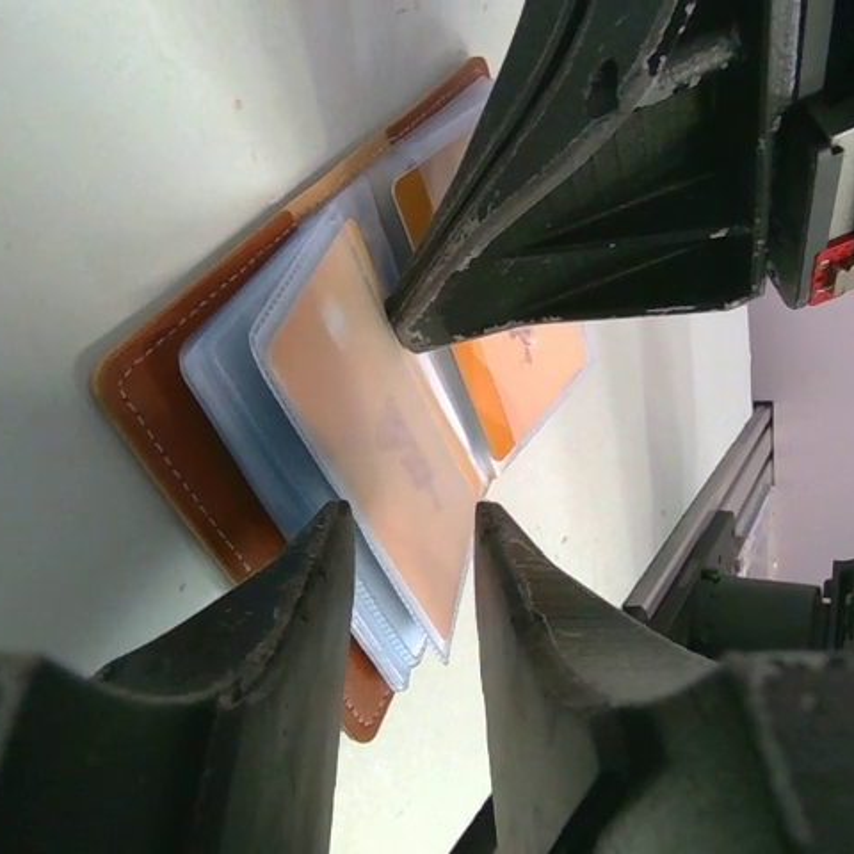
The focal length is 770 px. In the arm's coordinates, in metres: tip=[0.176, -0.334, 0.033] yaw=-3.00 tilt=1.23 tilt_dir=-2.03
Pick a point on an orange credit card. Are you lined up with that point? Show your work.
Orange credit card: at (346, 378)
Where the gripper would land if lowered vertically: (301, 513)
Offset right in the image ≈ 0.000 m
Offset up in the image ≈ 0.029 m
Image right, in the arm's axes = (cos(yaw), sin(yaw)) = (cos(-3.00), sin(-3.00)) = (-0.990, -0.141)
Image up, in the arm's axes = (-sin(yaw), cos(yaw)) = (0.141, -0.990)
Move = offset right · image right + offset up · image up = 0.000 · (-0.990, -0.141) + 0.029 · (0.141, -0.990) = (0.004, -0.029) m
Target = tip + move = (0.176, -0.334) + (0.004, -0.029) = (0.180, -0.363) m
Distance to move = √(0.004² + (-0.029)²) = 0.029 m
Lined up (within 0.02 m)? 0.029 ≥ 0.02, so no
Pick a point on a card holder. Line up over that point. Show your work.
Card holder: at (141, 390)
Where the gripper would land if lowered vertically: (301, 513)
Offset right in the image ≈ -0.043 m
Offset up in the image ≈ 0.024 m
Image right, in the arm's axes = (cos(yaw), sin(yaw)) = (cos(-3.00), sin(-3.00)) = (-0.990, -0.141)
Image up, in the arm's axes = (-sin(yaw), cos(yaw)) = (0.141, -0.990)
Move = offset right · image right + offset up · image up = -0.043 · (-0.990, -0.141) + 0.024 · (0.141, -0.990) = (0.046, -0.018) m
Target = tip + move = (0.176, -0.334) + (0.046, -0.018) = (0.222, -0.352) m
Distance to move = √(0.046² + (-0.018)²) = 0.049 m
Lined up before the move (within 0.02 m)? 0.049 ≥ 0.02, so no
